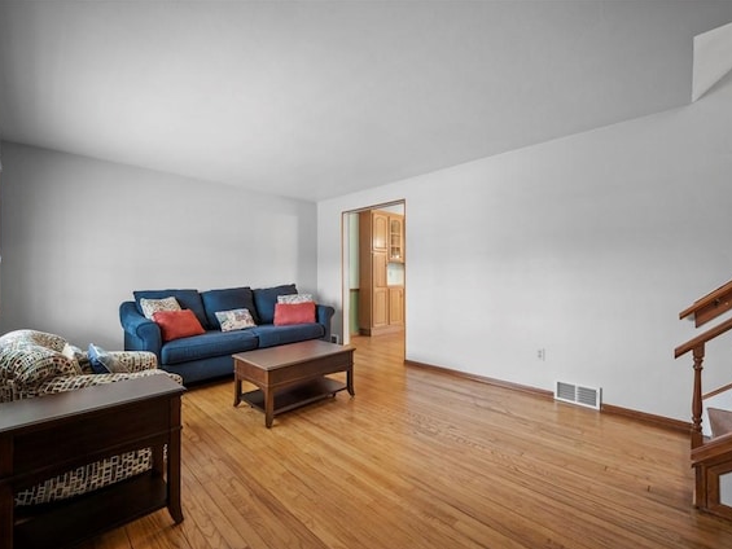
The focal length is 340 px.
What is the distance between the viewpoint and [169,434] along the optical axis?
1.52 meters

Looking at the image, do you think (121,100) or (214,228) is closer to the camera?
(121,100)

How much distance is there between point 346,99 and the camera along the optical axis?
2.40m

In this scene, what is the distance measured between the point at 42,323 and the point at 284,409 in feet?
8.87

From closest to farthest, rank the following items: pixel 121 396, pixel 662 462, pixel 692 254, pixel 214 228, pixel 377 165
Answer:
1. pixel 121 396
2. pixel 662 462
3. pixel 692 254
4. pixel 377 165
5. pixel 214 228

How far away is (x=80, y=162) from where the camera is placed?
3598 millimetres

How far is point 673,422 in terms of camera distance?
2.53m

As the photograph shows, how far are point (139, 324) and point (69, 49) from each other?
86.8 inches

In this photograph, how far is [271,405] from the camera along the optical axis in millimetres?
2531

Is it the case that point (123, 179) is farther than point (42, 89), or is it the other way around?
point (123, 179)

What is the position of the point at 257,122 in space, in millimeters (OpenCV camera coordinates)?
(-873, -1224, 2745)

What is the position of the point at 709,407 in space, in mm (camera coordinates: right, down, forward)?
(2307, 892, 2281)

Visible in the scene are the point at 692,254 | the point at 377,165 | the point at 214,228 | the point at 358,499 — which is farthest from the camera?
the point at 214,228

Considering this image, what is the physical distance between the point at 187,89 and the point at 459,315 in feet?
10.5

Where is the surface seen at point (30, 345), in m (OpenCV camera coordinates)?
(-1.59, 0.34, 1.62)

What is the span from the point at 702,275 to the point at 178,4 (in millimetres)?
3607

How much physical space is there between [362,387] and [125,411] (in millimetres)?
2307

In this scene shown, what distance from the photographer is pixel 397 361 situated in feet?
14.7

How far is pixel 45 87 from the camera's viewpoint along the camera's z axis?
2.24 meters

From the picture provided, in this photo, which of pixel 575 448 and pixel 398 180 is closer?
pixel 575 448

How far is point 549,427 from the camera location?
2543mm

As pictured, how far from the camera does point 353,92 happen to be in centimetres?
232

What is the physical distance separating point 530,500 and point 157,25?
9.94 feet
